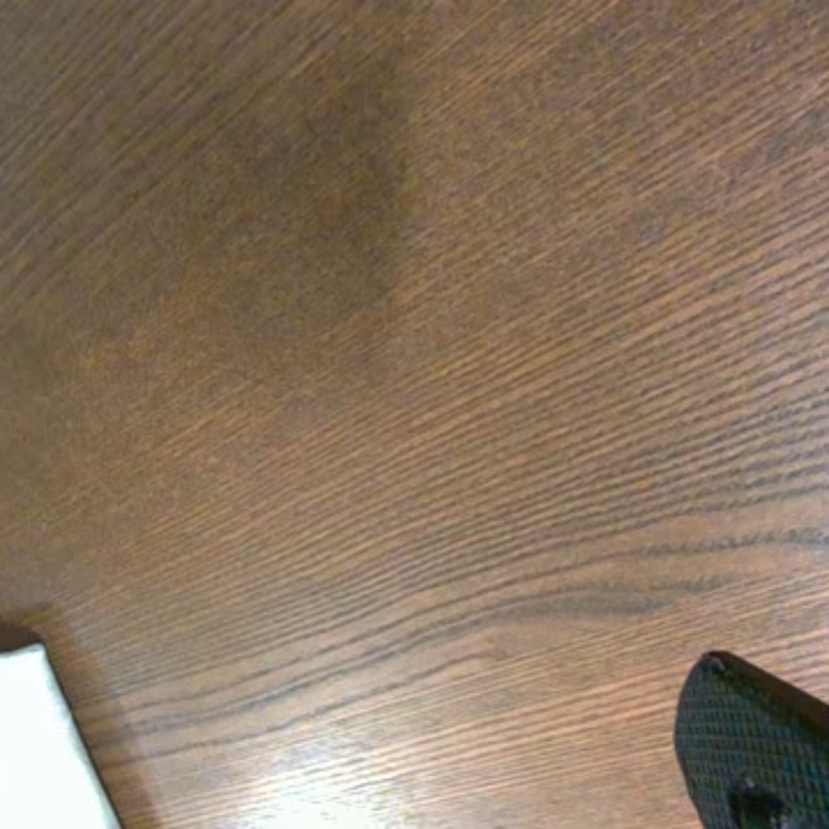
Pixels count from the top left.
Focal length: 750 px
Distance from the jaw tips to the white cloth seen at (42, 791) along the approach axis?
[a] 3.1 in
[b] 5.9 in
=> b
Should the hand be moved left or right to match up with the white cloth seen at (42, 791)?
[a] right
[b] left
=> b
